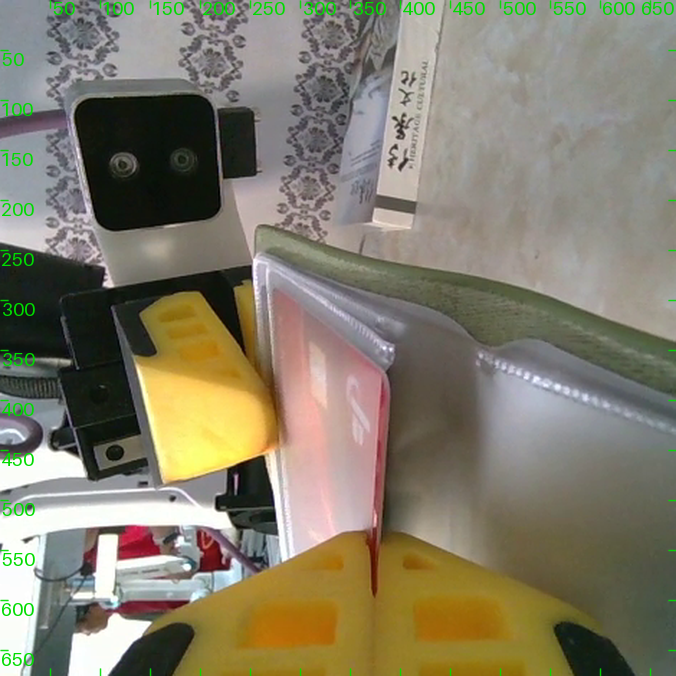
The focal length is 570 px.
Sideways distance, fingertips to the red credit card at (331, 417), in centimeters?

0.8 centimeters left.

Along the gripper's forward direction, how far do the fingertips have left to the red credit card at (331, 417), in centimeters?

Roughly 3.1 centimeters.

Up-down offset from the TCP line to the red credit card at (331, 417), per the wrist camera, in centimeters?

0.9 centimeters up.

